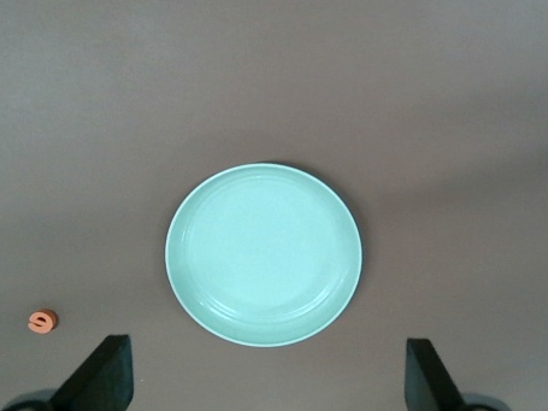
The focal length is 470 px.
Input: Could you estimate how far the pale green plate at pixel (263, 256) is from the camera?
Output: 49.8cm.
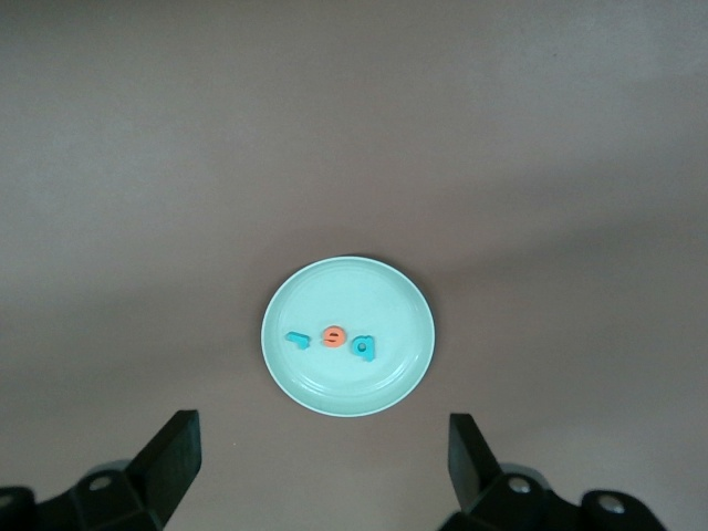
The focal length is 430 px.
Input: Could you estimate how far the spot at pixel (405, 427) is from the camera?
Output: 54.9cm.
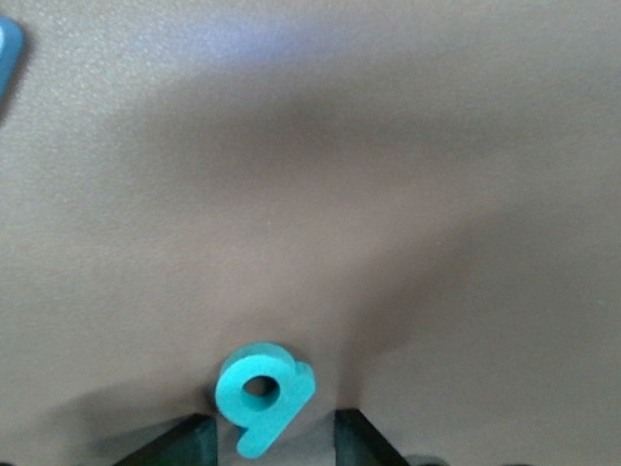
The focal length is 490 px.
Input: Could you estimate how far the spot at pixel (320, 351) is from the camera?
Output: 14.1cm.
